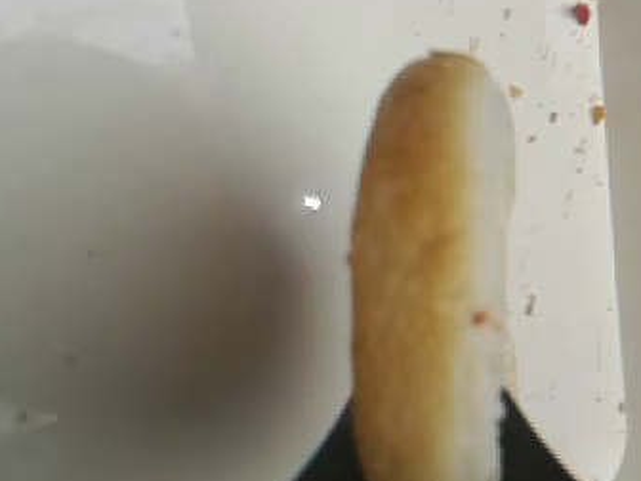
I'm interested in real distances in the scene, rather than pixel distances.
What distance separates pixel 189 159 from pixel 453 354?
10.2 cm

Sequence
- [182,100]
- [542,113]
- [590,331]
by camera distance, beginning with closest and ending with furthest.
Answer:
[182,100] < [542,113] < [590,331]

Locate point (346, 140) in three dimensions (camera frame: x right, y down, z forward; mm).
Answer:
(5, -21, 199)

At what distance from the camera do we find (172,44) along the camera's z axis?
173 mm

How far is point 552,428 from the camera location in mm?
259

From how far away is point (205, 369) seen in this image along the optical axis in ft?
0.615

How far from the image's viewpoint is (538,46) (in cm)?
23.1

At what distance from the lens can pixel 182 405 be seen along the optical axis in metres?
0.186

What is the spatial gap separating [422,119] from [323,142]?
10.1 centimetres

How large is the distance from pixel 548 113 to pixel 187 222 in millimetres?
105

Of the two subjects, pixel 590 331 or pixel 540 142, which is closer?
pixel 540 142

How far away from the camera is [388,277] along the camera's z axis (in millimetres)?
90

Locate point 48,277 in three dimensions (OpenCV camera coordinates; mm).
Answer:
(-46, 6, 166)

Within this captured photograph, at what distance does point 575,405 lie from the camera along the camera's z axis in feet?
0.864

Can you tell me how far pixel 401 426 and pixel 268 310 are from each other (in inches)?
4.23

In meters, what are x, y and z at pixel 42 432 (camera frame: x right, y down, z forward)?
(-0.048, 0.033, 0.170)

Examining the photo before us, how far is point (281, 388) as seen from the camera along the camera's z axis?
0.199 metres

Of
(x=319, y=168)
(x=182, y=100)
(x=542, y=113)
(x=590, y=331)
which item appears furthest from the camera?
(x=590, y=331)

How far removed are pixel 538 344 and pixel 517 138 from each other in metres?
0.058

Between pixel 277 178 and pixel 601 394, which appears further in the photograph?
pixel 601 394

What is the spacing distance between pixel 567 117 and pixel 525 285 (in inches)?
1.81

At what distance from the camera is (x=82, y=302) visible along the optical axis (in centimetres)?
17.1

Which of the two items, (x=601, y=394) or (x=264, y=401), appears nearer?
(x=264, y=401)
